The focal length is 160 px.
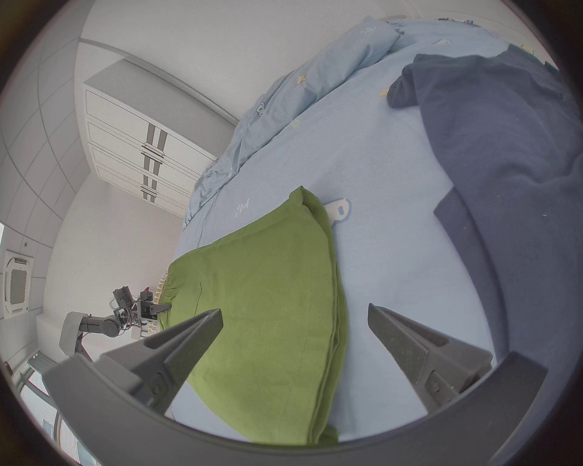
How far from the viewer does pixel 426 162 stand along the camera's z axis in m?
0.098

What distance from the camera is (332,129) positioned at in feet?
0.684

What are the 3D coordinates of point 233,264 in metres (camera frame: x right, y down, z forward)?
(-0.088, 0.047, 0.233)

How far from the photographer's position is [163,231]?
218.4 cm

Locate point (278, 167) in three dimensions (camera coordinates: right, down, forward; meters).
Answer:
(-0.022, -0.124, 0.281)

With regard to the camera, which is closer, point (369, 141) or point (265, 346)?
point (265, 346)

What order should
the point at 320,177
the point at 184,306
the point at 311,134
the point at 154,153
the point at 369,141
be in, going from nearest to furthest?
the point at 369,141 → the point at 320,177 → the point at 311,134 → the point at 184,306 → the point at 154,153

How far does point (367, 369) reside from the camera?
0.077 m

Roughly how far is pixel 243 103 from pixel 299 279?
5.330ft

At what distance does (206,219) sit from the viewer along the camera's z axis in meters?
0.584

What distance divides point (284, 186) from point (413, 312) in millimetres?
219

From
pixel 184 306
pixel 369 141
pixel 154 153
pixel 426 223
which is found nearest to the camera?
pixel 426 223

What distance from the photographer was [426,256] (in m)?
0.081

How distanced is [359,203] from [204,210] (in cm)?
76.3

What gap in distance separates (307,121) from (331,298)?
33.1 cm

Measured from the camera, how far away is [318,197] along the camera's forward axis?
0.174m

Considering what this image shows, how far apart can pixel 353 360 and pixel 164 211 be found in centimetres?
286.6

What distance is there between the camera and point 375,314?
7.8cm

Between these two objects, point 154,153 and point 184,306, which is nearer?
point 184,306

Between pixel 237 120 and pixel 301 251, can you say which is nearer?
pixel 301 251

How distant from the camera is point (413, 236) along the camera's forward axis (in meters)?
0.092

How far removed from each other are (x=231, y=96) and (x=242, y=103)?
0.119 meters

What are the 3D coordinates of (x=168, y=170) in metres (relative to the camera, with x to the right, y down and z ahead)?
(-1.232, -0.635, 1.276)
